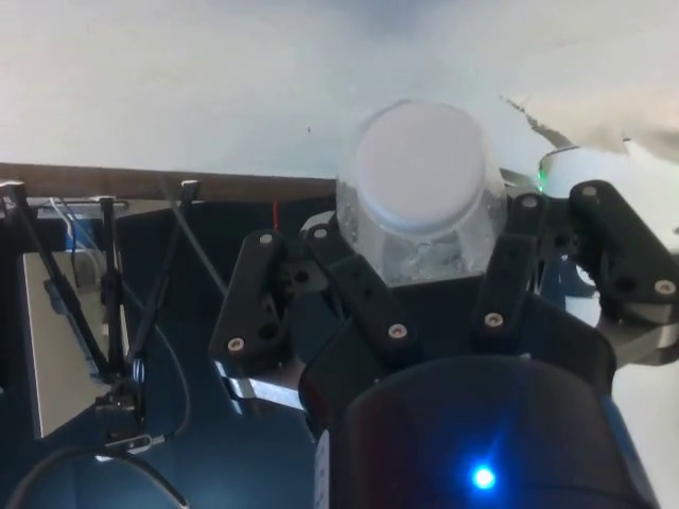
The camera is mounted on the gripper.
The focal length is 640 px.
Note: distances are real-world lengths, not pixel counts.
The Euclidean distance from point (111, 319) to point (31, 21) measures 0.896 meters.
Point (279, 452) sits 1.667 meters from the camera.
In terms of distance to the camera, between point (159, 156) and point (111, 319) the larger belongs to point (111, 319).
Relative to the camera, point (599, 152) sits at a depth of 0.575 meters.
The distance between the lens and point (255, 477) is 1.695 meters.
